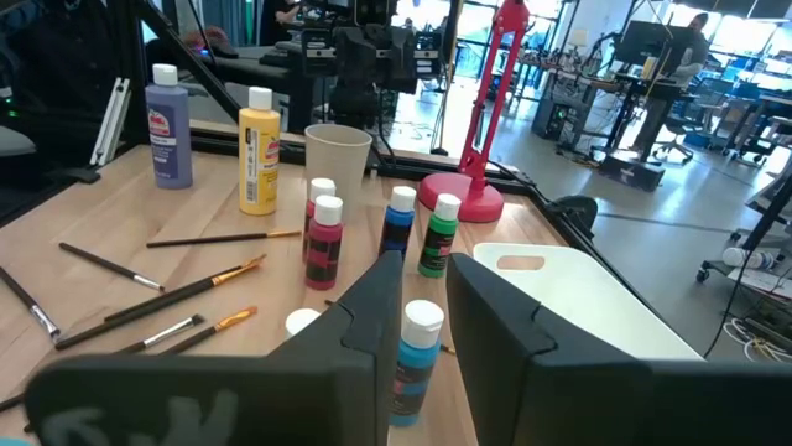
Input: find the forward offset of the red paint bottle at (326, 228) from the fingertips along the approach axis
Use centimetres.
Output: Estimated 27.3 cm.
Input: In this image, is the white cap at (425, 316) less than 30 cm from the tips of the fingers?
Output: yep
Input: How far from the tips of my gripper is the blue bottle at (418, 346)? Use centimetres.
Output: About 17.1 cm straight-line.
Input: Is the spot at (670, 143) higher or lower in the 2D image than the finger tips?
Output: In the 2D image, the spot at (670, 143) appears higher than the finger tips.
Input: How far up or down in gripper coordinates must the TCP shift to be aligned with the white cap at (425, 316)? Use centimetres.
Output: The TCP, moving up or down in the end effector's frame to center on the white cap at (425, 316), needs to go 9.4 cm down.
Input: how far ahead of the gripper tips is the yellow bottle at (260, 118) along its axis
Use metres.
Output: Around 0.398 m forward.
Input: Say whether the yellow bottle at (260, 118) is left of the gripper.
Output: yep
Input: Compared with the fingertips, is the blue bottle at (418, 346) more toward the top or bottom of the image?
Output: The blue bottle at (418, 346) is closer to the bottom edge than the fingertips.
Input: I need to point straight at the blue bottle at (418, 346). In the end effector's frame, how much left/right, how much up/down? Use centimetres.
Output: To line the gripper up with the blue bottle at (418, 346) in its own frame, it should move 0.7 cm to the right and 11.4 cm down.
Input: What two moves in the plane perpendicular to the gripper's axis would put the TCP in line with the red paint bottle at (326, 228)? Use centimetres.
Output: It's 7.6 cm to the left and 8.6 cm down in the gripper's frame.
